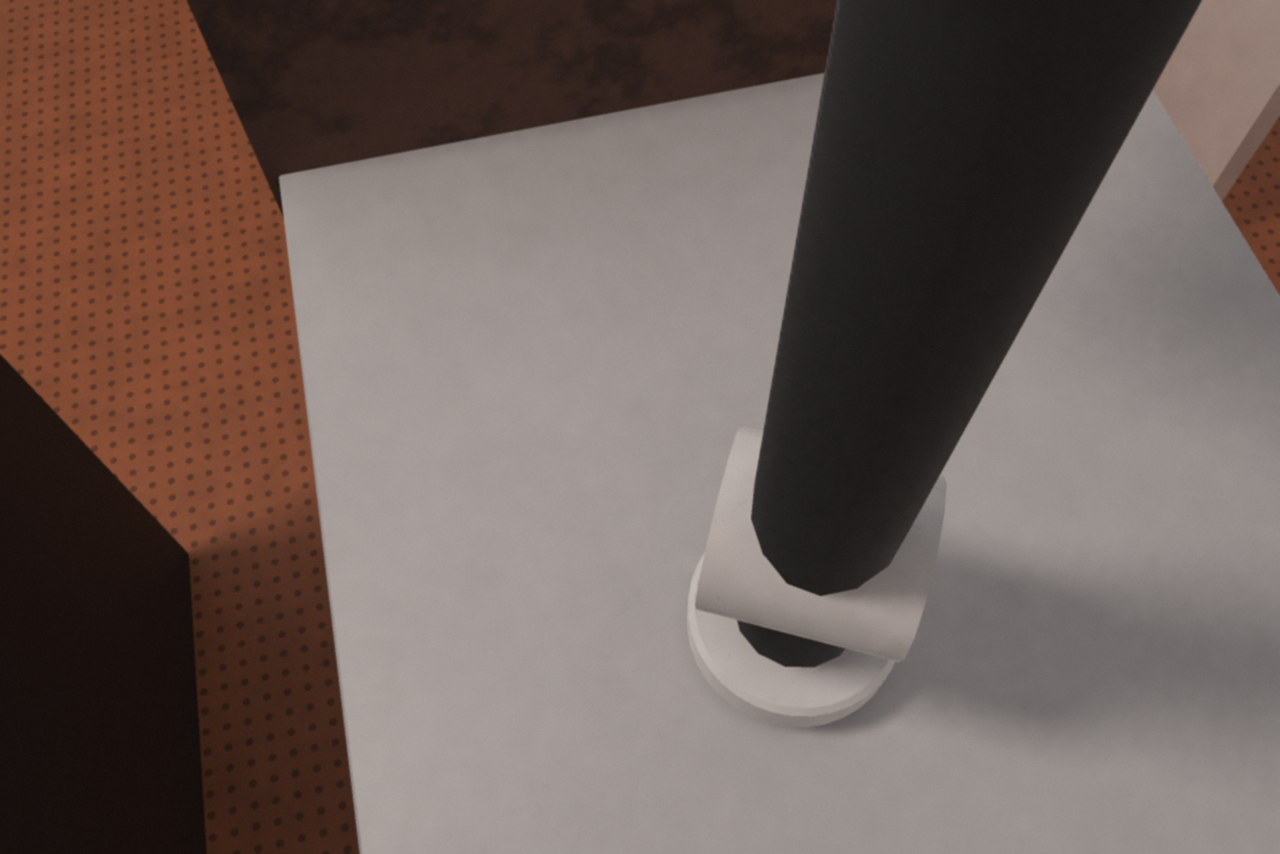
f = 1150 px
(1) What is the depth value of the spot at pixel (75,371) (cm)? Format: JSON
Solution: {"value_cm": 161.7}
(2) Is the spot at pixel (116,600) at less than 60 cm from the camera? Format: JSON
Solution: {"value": false}
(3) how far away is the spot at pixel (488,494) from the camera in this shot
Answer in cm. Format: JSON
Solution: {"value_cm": 78.3}
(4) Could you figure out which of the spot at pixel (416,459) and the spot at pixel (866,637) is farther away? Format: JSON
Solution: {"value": "spot at pixel (416,459)"}
